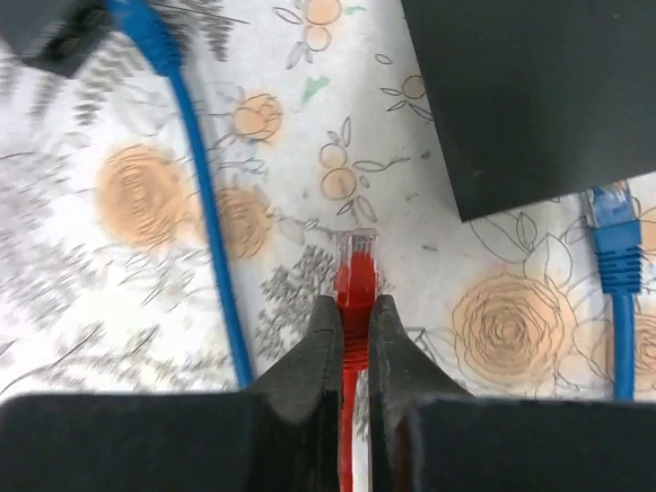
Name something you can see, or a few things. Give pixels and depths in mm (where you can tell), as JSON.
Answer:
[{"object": "red plug", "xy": [356, 266], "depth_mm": 138}, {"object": "blue plug", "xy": [617, 225], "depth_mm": 135}, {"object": "blue cable", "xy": [206, 185]}, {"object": "black switch", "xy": [611, 72], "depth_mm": 124}]

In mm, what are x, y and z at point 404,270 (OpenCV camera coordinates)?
(27, 9, 169)

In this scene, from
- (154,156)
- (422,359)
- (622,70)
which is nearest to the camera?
(422,359)

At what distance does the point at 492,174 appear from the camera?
13.5 cm

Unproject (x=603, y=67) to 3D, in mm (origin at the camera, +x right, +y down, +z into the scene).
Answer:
(74, -48, 125)

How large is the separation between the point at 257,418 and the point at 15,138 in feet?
0.727

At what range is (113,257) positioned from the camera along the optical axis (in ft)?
0.659

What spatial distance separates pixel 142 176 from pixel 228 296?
0.193ft

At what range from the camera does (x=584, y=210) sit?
152 millimetres

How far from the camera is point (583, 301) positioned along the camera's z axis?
6.06 inches

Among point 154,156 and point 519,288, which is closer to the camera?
point 519,288

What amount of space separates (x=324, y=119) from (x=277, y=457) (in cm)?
14.6

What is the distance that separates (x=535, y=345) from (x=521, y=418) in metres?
0.141

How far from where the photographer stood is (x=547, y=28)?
0.421 feet

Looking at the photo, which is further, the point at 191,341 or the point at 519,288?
the point at 191,341

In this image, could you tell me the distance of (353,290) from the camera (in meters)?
0.136

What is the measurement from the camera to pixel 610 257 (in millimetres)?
138

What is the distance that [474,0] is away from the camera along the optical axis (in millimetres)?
133
